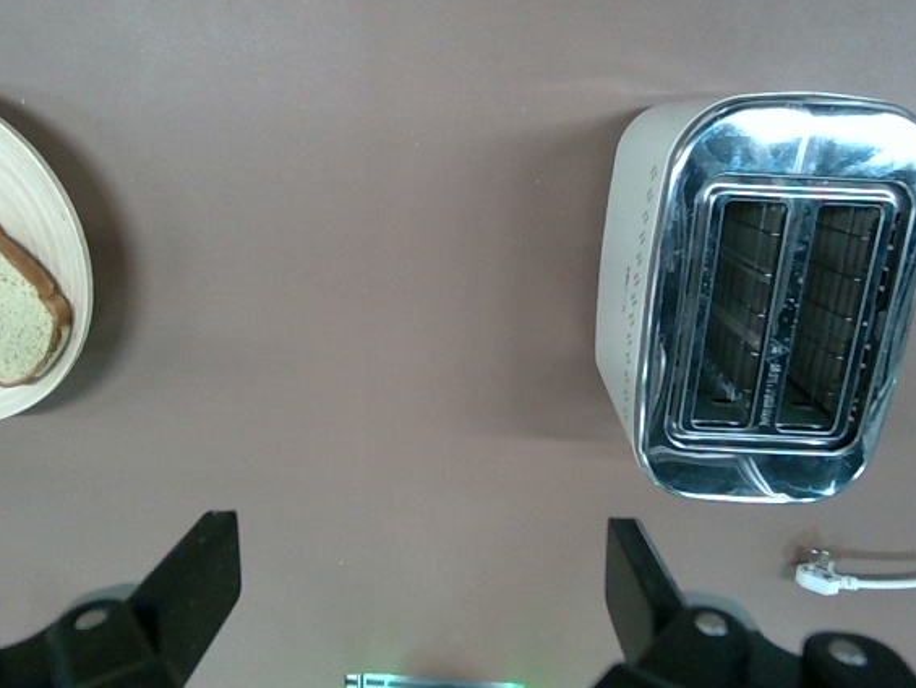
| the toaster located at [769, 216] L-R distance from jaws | 18.7 cm to the right. |
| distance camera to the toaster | 36.2 cm. |
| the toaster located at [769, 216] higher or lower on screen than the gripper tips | Higher. |
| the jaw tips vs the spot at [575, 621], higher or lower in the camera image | Higher. |
